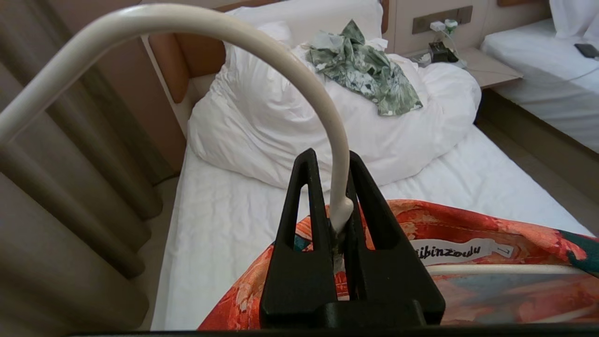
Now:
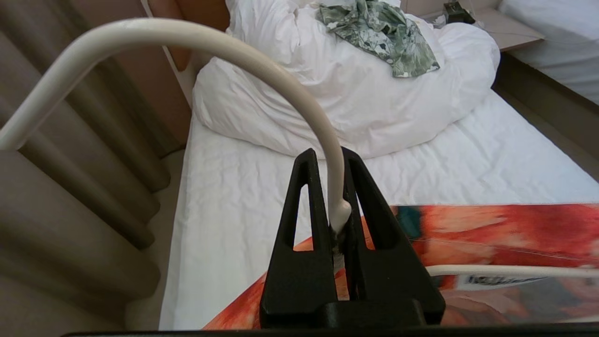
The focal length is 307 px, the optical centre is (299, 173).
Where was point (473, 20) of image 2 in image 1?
[457, 59]
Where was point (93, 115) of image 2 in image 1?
[90, 144]
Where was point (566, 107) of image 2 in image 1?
[547, 141]
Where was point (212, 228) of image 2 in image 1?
[202, 260]
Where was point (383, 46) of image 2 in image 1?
[368, 86]
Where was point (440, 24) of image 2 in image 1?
[426, 62]
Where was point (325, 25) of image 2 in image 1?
[315, 66]
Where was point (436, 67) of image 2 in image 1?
[419, 106]
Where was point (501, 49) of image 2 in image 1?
[483, 87]
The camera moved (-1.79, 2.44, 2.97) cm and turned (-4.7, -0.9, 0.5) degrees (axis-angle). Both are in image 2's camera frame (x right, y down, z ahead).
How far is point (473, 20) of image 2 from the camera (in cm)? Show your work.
In image 1: (457, 59)
Lens distortion: small
Corrected for the turn = (457, 59) rotated by (4.7, 0.9, -0.5) degrees = (468, 27)
Parallax in y = 27 - 20 = 7 px, too small to triangulate
Estimated depth ~ 162.1 cm
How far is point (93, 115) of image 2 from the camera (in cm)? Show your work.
In image 1: (90, 144)
Lens distortion: small
Corrected for the turn = (90, 144) rotated by (4.7, 0.9, -0.5) degrees = (94, 121)
Parallax in y = 121 - 115 = 6 px, too small to triangulate
Estimated depth ~ 144.3 cm
